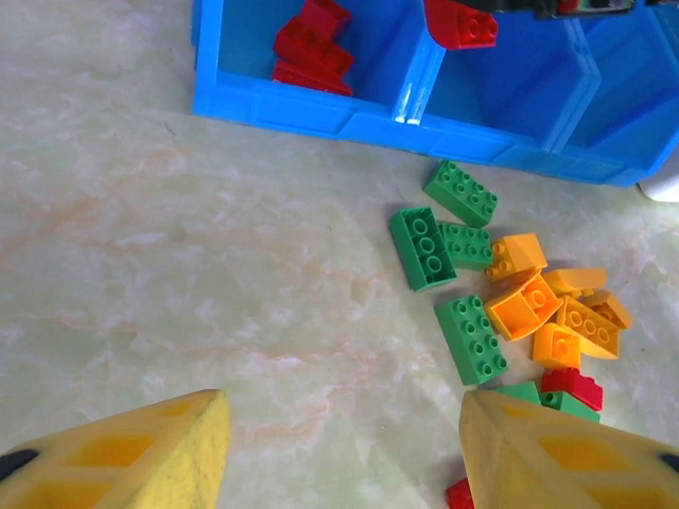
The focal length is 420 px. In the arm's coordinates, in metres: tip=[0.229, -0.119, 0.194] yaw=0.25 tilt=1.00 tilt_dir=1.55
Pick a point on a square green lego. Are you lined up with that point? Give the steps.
Square green lego: pixel (480, 360)
Where the gripper would land if it went straight down: (226, 422)
Offset right in the picture ~ 0.176 m
Offset up in the picture ~ 0.049 m
Picture right, in the arm's axes = (cos(yaw), sin(yaw)) = (cos(0.25), sin(0.25)) = (0.969, 0.247)
Picture up, in the arm's axes = (-sin(yaw), cos(yaw)) = (-0.247, 0.969)
Move = offset right * picture right + offset up * picture up = 0.176 * (0.969, 0.247) + 0.049 * (-0.247, 0.969) = (0.158, 0.091) m
Goal = tip + move = (0.229, -0.119) + (0.158, 0.091) = (0.387, -0.028) m
Length of the move = sqrt(0.158**2 + 0.091**2) = 0.182 m
Lined up (within 0.02 m)? 0.182 >= 0.02, so no
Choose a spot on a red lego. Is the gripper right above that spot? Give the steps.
Red lego: pixel (569, 381)
Where the gripper would land if it went straight down: (226, 422)
Offset right in the picture ~ 0.255 m
Offset up in the picture ~ 0.038 m
Picture right, in the arm's axes = (cos(yaw), sin(yaw)) = (cos(0.25), sin(0.25)) = (0.969, 0.247)
Picture up, in the arm's axes = (-sin(yaw), cos(yaw)) = (-0.247, 0.969)
Move = offset right * picture right + offset up * picture up = 0.255 * (0.969, 0.247) + 0.038 * (-0.247, 0.969) = (0.238, 0.100) m
Goal = tip + move = (0.229, -0.119) + (0.238, 0.100) = (0.467, -0.019) m
Length of the move = sqrt(0.238**2 + 0.100**2) = 0.258 m
Lined up (within 0.02 m)? 0.258 >= 0.02, so no
